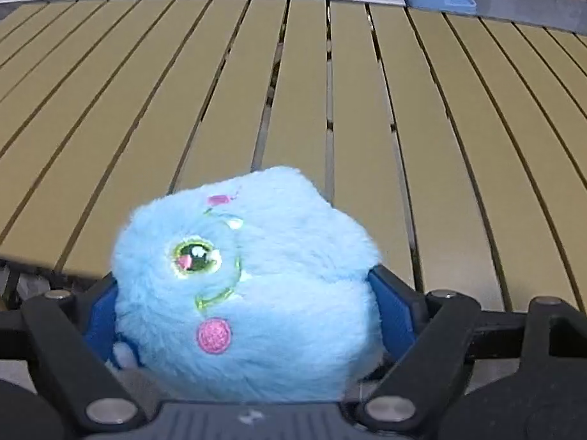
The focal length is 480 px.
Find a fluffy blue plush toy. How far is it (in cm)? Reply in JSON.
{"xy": [246, 297], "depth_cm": 11.6}
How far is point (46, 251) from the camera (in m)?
0.314
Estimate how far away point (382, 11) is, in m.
0.671
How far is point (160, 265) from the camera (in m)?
0.123
